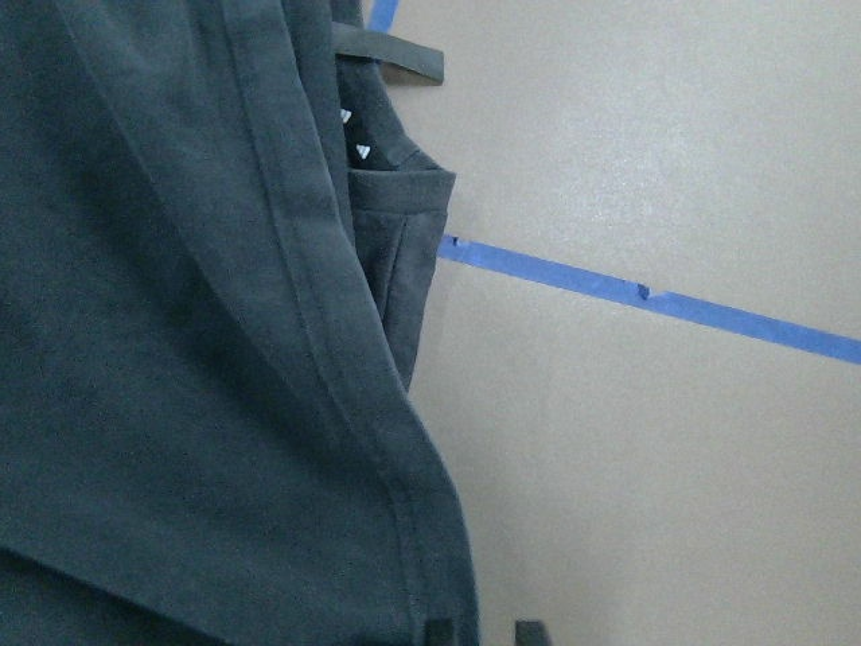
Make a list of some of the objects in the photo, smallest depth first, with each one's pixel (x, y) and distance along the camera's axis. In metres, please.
1. dark gray cloth garment: [219, 234]; 0.215 m
2. blue tape: [525, 267]; 0.242 m

